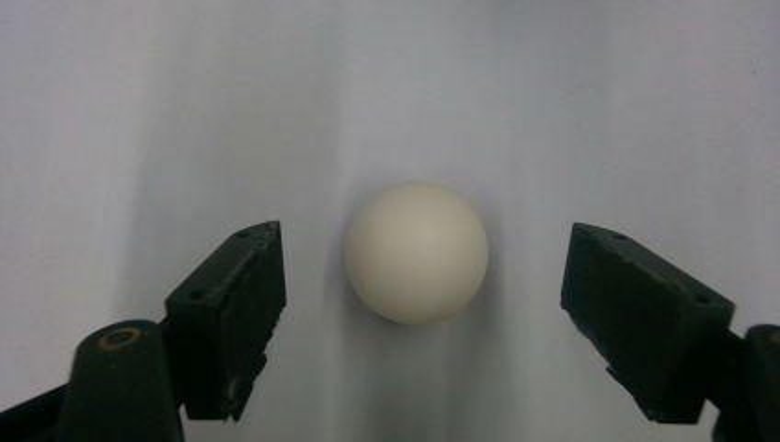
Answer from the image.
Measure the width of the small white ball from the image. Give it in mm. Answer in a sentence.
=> Edge to edge, the small white ball spans 40 mm.
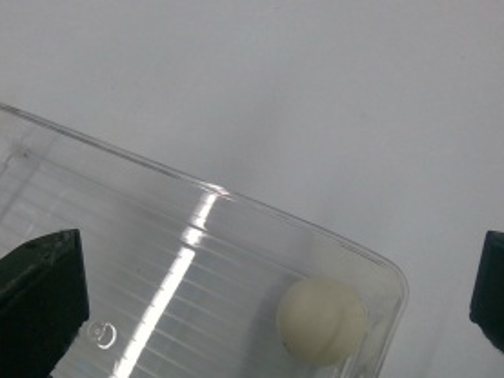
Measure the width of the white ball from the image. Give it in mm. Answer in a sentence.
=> Edge to edge, the white ball spans 45 mm.
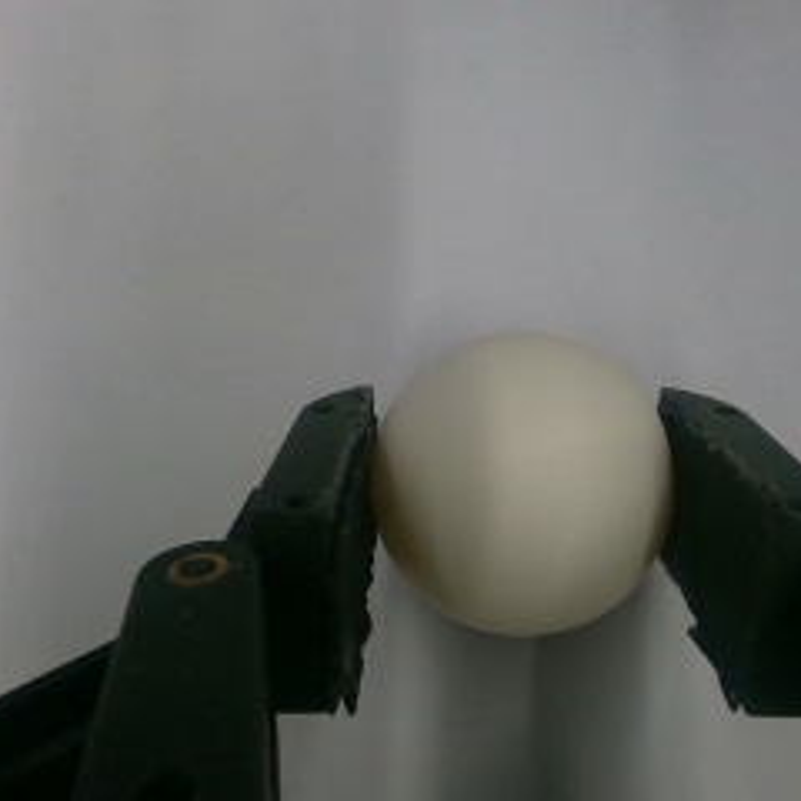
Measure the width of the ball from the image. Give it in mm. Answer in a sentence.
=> Edge to edge, the ball spans 33 mm.
